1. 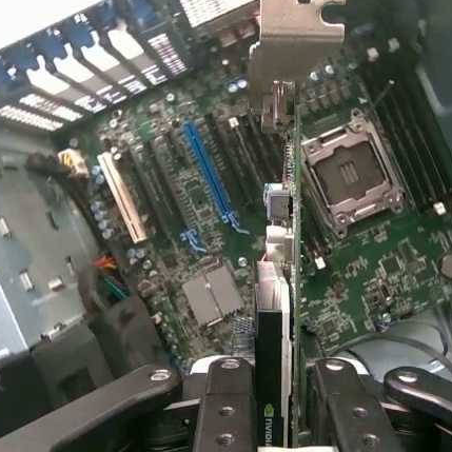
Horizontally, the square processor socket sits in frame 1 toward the right.
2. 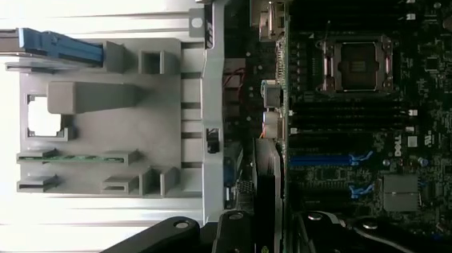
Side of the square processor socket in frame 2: right.
